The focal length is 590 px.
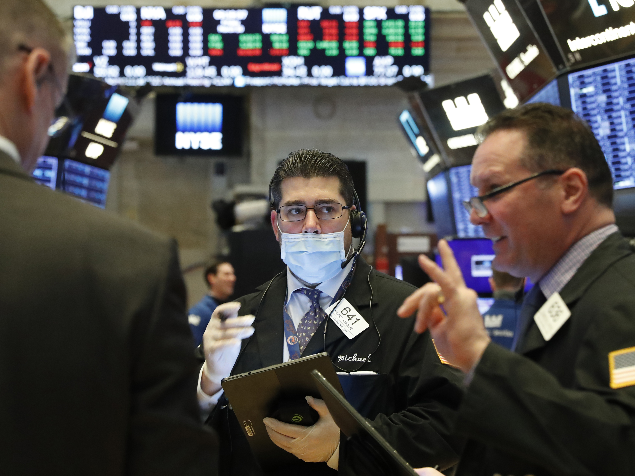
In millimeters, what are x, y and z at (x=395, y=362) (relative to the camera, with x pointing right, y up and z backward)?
(253, -407, -1934)

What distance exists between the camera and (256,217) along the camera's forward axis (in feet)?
23.8

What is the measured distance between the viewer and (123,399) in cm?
100

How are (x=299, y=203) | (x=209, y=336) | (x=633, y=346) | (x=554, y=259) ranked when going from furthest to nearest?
(x=299, y=203)
(x=209, y=336)
(x=554, y=259)
(x=633, y=346)

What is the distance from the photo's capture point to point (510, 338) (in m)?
3.77

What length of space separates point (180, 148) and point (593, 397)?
31.1ft

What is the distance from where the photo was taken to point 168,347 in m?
1.03

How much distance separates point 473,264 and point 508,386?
4.05m

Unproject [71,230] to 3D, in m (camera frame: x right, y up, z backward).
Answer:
(-0.42, 0.01, -1.01)

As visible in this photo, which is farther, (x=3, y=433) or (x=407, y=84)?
(x=407, y=84)

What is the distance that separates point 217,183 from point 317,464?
9.56 metres

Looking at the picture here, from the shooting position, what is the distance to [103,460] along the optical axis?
98cm

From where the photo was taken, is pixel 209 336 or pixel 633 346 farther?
pixel 209 336

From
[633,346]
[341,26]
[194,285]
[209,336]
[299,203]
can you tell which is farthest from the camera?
[194,285]

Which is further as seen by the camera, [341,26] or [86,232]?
[341,26]

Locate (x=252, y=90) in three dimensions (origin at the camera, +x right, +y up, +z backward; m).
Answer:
(-1.14, 2.60, -10.40)

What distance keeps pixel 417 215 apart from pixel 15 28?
9.57 meters

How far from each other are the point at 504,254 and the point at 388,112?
9.12 m

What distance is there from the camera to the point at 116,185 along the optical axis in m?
11.3

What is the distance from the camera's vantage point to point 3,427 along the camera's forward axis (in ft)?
3.08

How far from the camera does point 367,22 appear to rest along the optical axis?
348 inches

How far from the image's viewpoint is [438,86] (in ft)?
17.9

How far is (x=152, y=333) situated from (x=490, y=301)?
4.47 metres
